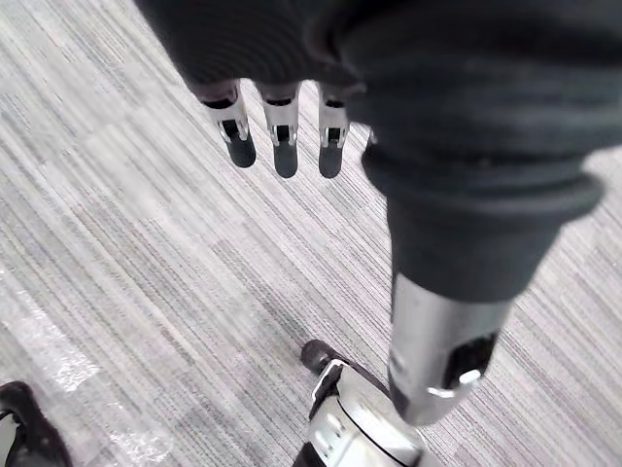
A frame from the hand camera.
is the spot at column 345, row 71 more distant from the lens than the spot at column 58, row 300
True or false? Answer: False.
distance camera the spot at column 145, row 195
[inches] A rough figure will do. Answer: 23 inches.
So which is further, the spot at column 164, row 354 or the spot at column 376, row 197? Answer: The spot at column 376, row 197.
